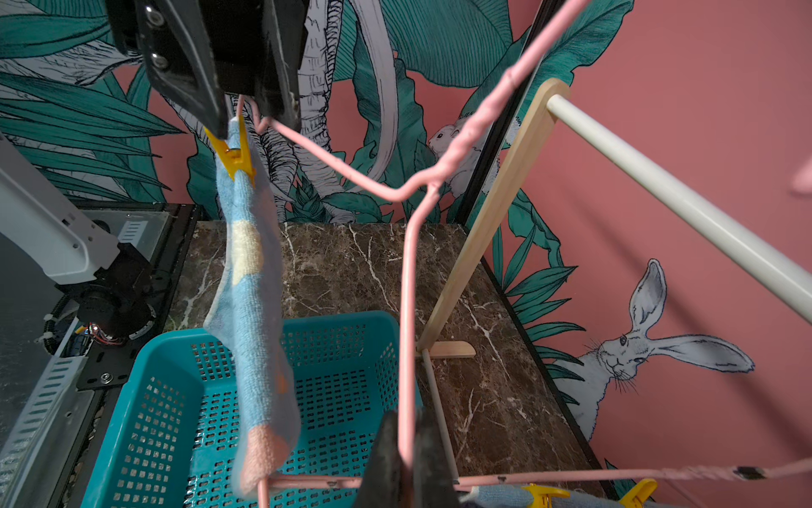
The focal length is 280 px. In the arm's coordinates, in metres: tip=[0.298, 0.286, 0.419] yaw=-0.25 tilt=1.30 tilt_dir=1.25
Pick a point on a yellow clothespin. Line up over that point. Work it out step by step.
Yellow clothespin: at (542, 492)
Going straight down, the gripper lands at: (404, 423)
Error right in the picture: about 0.157 m
Error up in the picture: about 0.016 m (as if seen from straight overhead; perspective puts the point's pixel below the landing spot)
Picture right, in the arm's axes = (cos(yaw), sin(yaw)) = (cos(-0.25), sin(-0.25)) = (0.969, -0.247)
Picture up, in the arm's axes = (-sin(yaw), cos(yaw)) = (0.247, 0.969)
Move = error right * picture right + error up * picture up = 0.157 * (0.969, -0.247) + 0.016 * (0.247, 0.969) = (0.156, -0.023) m
Target = tip + move = (0.298, 0.286) + (0.156, -0.023) = (0.454, 0.263) m
Length of the move = sqrt(0.156^2 + (-0.023)^2) = 0.158 m
Already lined up (within 0.02 m)? 0.158 >= 0.02, so no
